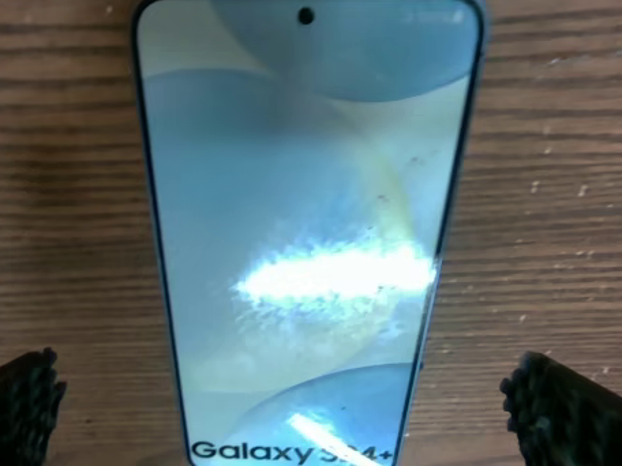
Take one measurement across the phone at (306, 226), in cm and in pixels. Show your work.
True size ≈ 7.6 cm
Endpoints: (154, 226), (445, 226)
Size in pixels = 445 - 154 = 291 px
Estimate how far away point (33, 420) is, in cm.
8.4
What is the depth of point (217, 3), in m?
0.091
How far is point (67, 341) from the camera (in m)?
0.146
